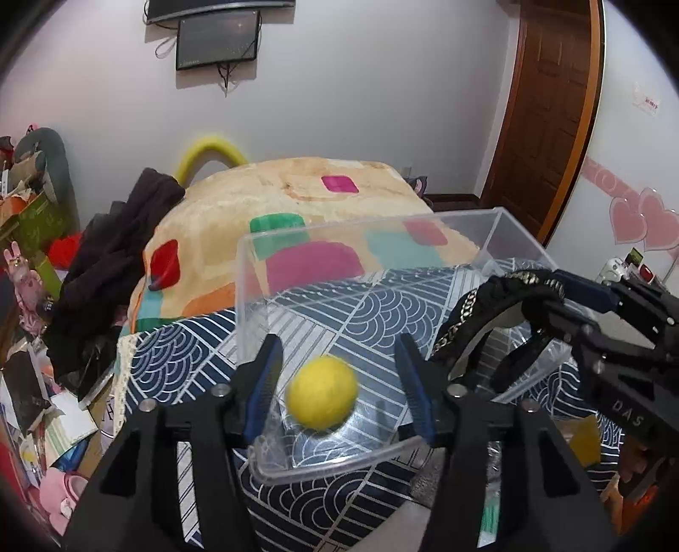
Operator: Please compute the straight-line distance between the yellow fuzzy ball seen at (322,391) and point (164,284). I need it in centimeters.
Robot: It comes to 40.6cm.
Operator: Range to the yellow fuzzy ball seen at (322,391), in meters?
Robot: It's about 0.138m away.
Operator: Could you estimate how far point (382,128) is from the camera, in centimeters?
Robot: 143.2cm or so.
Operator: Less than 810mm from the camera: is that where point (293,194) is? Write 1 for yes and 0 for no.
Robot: 1
